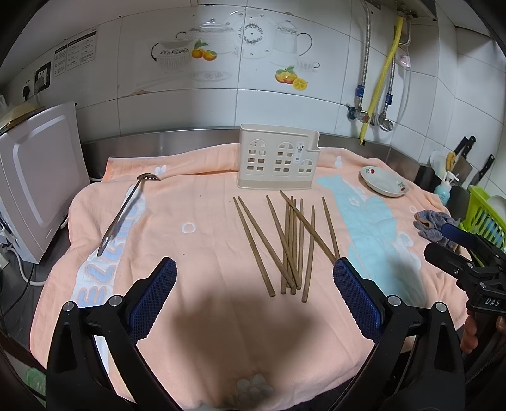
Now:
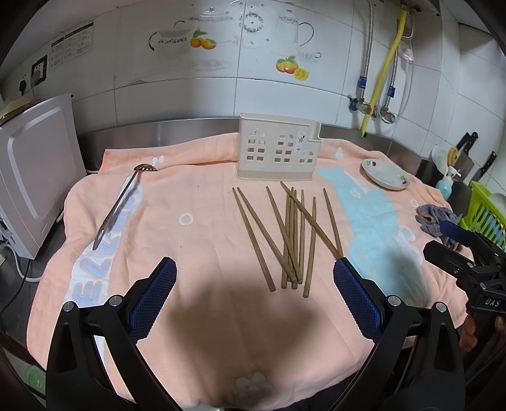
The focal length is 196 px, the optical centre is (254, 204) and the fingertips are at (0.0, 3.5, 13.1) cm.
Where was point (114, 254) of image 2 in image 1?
[119, 261]
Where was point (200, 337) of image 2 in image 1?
[202, 341]
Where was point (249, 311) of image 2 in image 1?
[250, 315]
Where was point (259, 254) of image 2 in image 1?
[259, 261]
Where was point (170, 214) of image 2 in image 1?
[173, 223]
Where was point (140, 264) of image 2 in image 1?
[144, 270]
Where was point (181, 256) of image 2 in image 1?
[184, 263]
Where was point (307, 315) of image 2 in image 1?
[306, 320]
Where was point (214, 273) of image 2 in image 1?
[216, 279]
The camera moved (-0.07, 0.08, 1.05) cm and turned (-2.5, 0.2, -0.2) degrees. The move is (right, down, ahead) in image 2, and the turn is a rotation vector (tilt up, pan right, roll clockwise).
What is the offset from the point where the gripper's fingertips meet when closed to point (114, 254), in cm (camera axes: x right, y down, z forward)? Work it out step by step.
Match in image 1: (119, 261)
Lens distortion: too large to triangulate
Estimated depth ≈ 22.7 cm
Right of the camera ≈ -20.6 cm
Down from the camera ≈ 7.3 cm
From the fingertips = (right, down, depth) - fingertips = (-20.6, 7.3, 22.7) - (0.0, 3.5, 13.1) = (-20.6, 3.8, 9.6) cm
Between the fingers? no
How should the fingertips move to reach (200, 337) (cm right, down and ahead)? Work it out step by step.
Match in image 1: (202, 341)
Lens distortion: too large to triangulate
Estimated depth ≈ 17.2 cm
Right of the camera ≈ -5.9 cm
Down from the camera ≈ 14.6 cm
From the fingertips = (right, down, depth) - fingertips = (-5.9, 14.6, 17.2) - (0.0, 3.5, 13.1) = (-5.9, 11.1, 4.1) cm
Between the fingers? no
